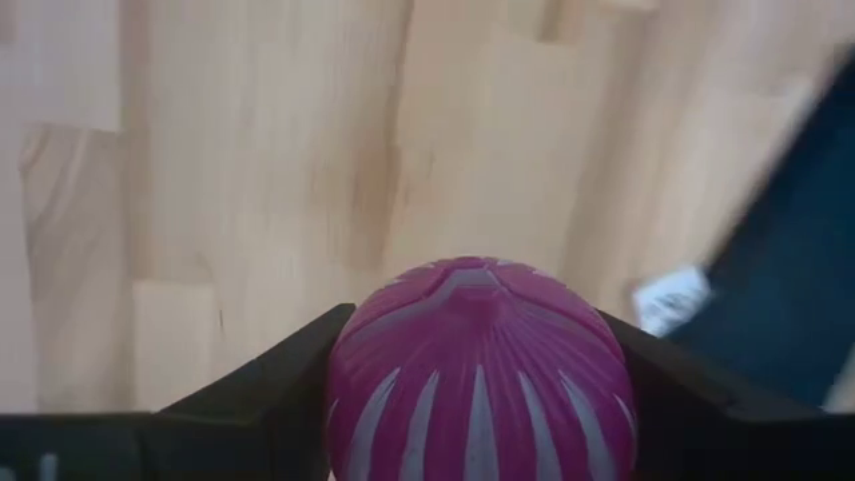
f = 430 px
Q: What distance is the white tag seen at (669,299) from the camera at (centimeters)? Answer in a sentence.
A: The range from the camera to the white tag seen at (669,299) is 27.4 centimeters.
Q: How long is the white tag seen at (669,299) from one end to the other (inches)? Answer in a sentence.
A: In real life, the white tag seen at (669,299) is about 2.0 inches long.
